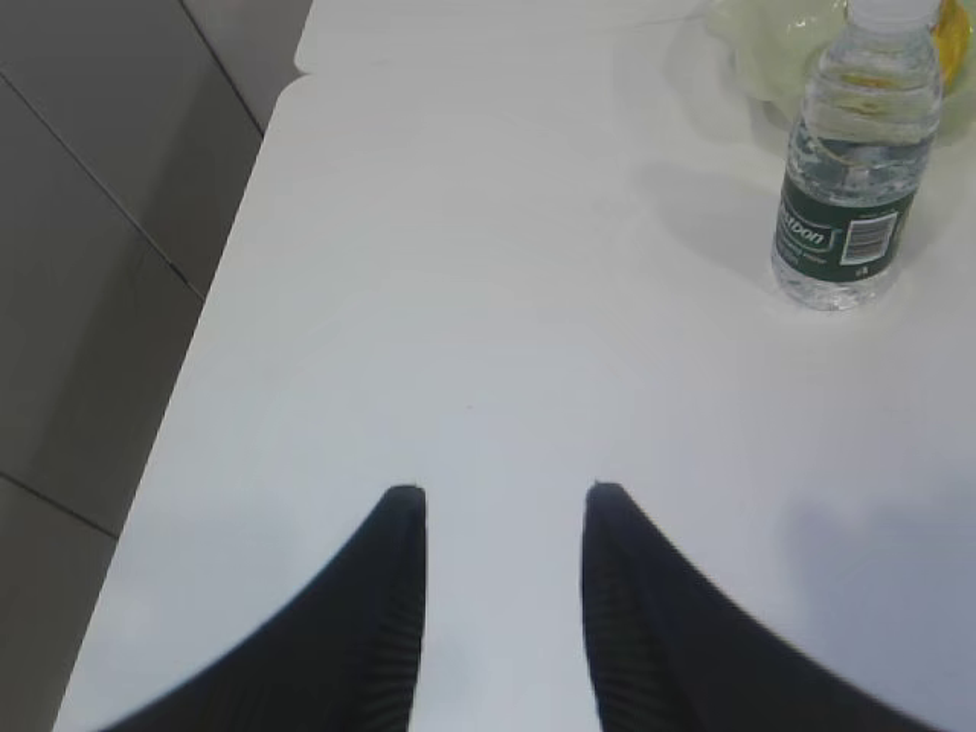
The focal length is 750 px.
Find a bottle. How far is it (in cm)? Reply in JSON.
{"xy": [854, 170], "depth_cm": 32.8}
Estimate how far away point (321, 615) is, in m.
0.08
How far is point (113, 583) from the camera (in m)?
0.41
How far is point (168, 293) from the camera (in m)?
1.15
